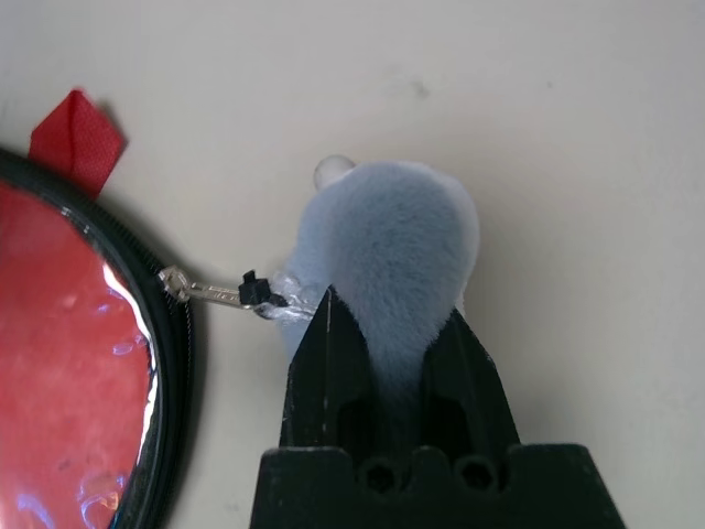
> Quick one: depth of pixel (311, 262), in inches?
5.0 in
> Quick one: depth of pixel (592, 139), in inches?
6.7 in
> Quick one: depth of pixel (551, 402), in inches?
6.1 in
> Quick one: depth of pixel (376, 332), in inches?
3.9 in
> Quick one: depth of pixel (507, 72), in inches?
6.7 in
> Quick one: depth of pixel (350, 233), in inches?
4.2 in
